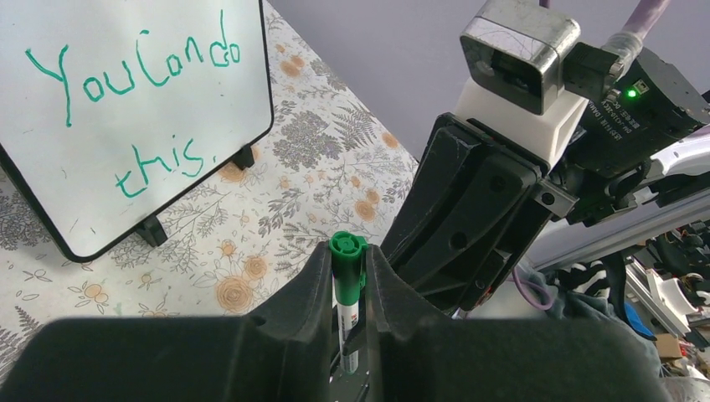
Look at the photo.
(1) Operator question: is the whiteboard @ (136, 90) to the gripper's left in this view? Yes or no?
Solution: Yes.
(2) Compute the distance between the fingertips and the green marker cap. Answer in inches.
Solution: 0.6 in.
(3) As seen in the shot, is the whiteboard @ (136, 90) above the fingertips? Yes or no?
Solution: Yes.
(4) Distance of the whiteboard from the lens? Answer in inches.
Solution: 12.0 in.
